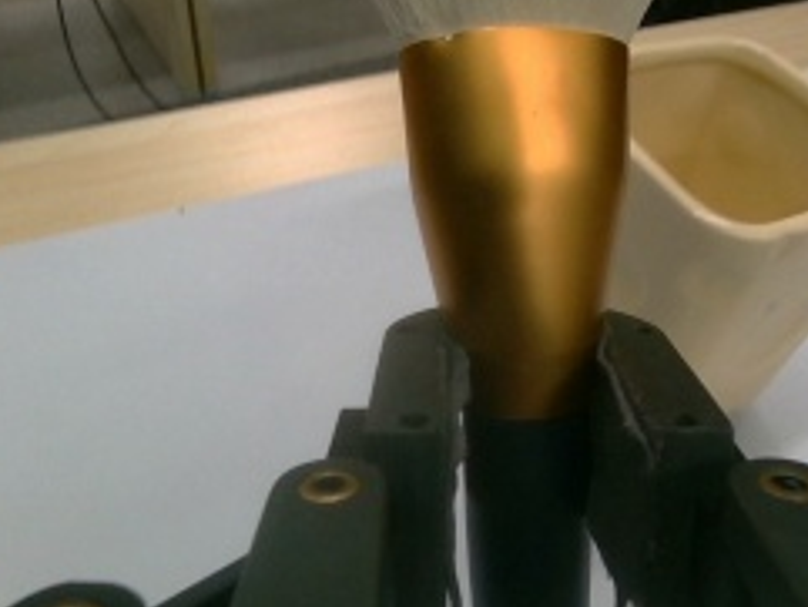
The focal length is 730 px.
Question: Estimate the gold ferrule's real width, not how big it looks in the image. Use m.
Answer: 0.021

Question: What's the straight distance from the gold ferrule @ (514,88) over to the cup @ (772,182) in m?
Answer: 0.193

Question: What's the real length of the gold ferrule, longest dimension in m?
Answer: 0.041

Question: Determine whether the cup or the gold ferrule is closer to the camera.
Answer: gold ferrule

